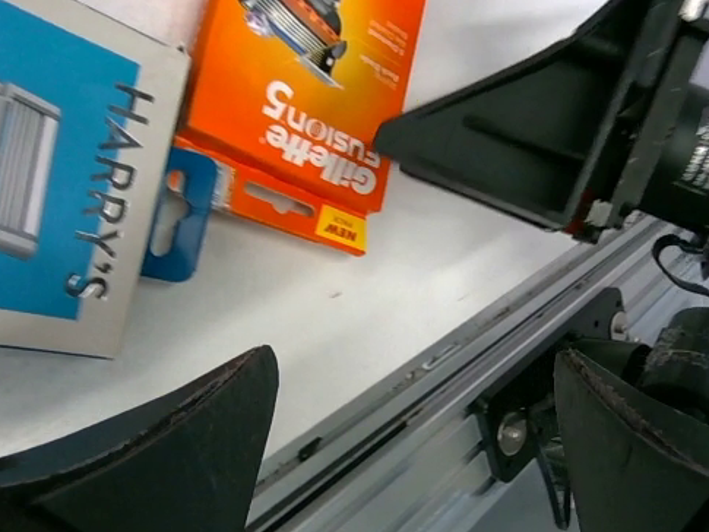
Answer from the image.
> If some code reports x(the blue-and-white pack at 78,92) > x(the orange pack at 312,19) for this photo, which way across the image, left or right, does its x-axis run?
left
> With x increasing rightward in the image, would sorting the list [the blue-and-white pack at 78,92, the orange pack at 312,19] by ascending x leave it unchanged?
yes
